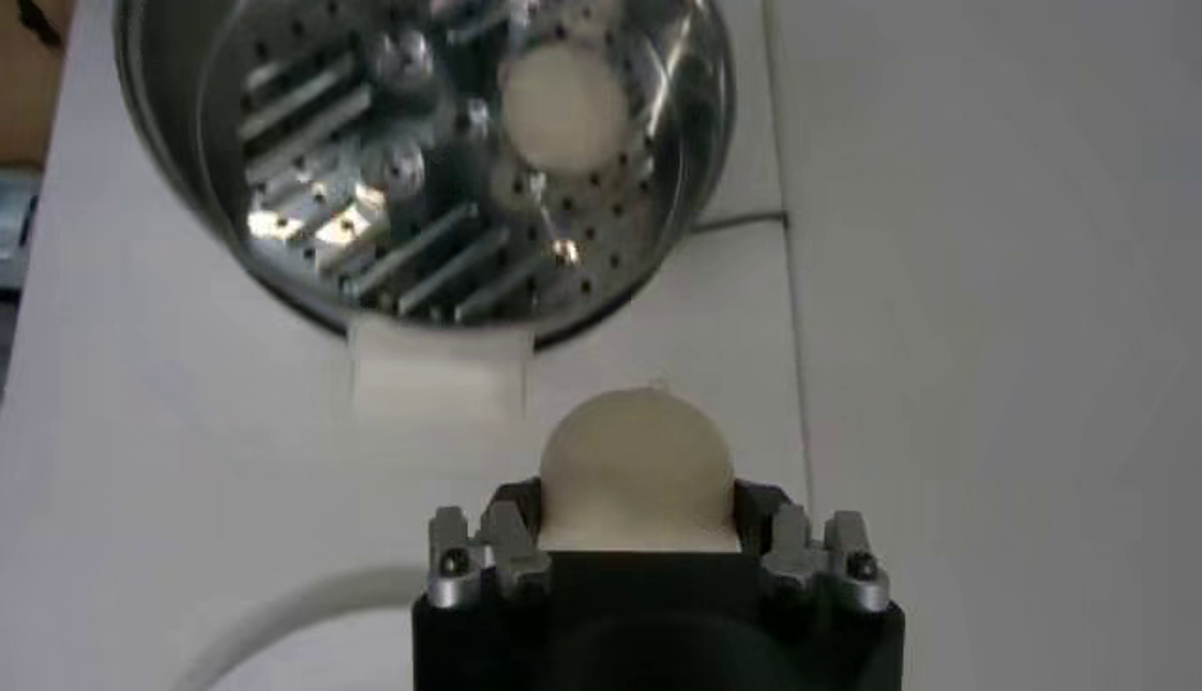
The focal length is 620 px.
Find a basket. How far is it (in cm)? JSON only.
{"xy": [423, 160], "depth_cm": 36.7}
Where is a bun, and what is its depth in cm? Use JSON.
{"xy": [631, 470], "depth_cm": 21.2}
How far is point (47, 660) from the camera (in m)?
0.392
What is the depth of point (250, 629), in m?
0.419
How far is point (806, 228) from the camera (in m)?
0.580
